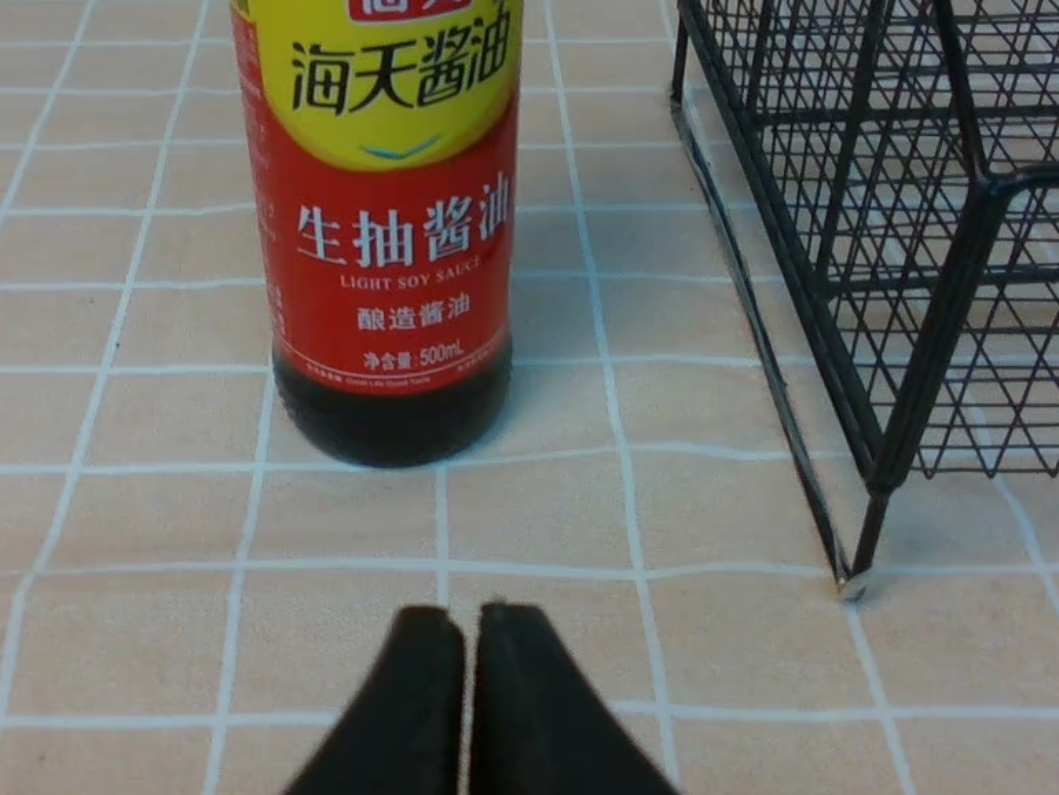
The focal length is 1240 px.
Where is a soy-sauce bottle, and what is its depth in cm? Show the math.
Pixel: (388, 172)
Edges: (253, 172), (515, 172)
Apparent span = 515 - 253 = 262 px
Physical span ≈ 5.9 cm
Depth = focal length · physical span / apparent span = 1240 · 5.9 / 262 = 27.9 cm
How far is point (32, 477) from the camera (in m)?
0.322
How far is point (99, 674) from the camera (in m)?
0.276
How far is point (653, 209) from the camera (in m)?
0.415
